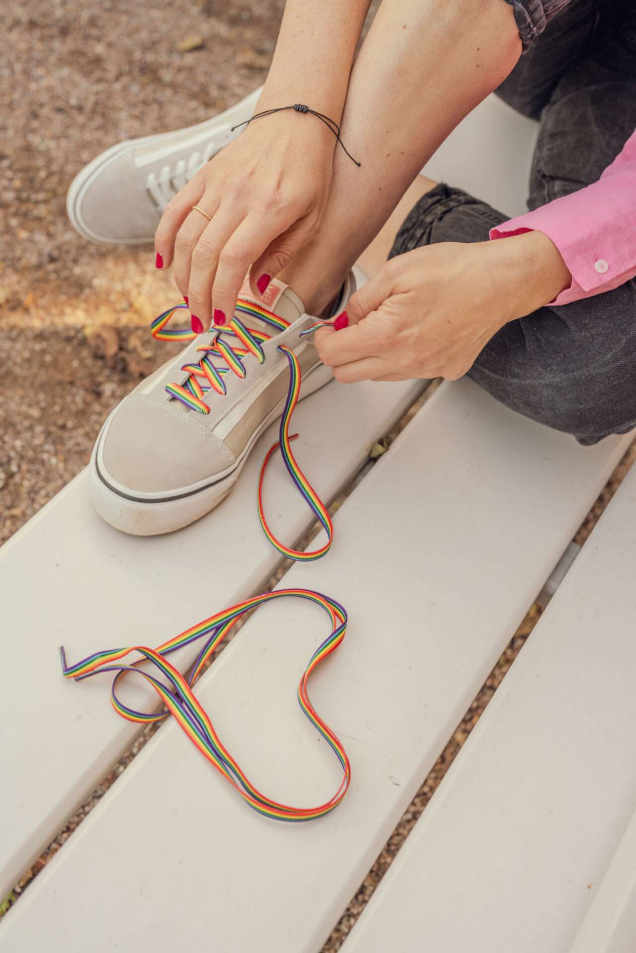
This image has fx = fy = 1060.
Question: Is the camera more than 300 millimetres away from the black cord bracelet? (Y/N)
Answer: Y

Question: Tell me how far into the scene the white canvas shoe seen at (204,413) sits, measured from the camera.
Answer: The range from the camera to the white canvas shoe seen at (204,413) is 701 millimetres.

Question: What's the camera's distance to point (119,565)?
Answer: The distance from the camera to point (119,565) comes out to 699 millimetres.

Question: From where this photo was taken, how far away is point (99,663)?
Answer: Point (99,663) lies at roughly 653 millimetres from the camera.

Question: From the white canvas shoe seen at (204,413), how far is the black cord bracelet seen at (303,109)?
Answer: A straight line from the white canvas shoe seen at (204,413) to the black cord bracelet seen at (303,109) would be 203 millimetres long.

